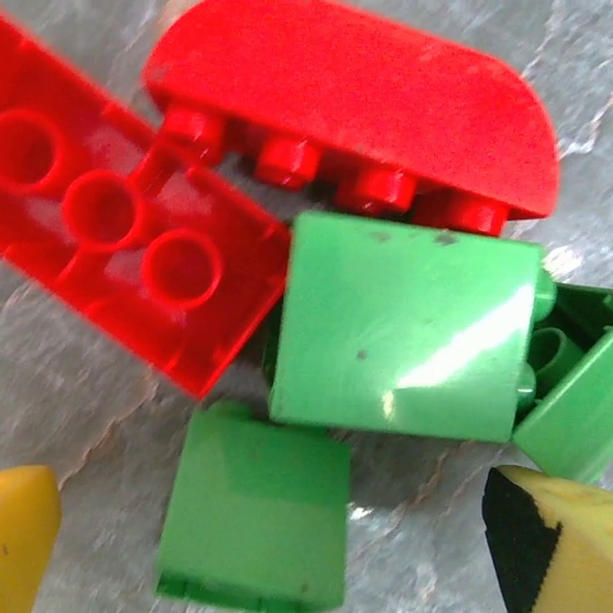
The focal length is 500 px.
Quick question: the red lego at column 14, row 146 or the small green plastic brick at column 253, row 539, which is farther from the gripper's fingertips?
the red lego
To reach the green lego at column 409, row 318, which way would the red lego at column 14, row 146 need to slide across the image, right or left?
right
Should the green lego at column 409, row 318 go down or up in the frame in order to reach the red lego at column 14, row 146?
up
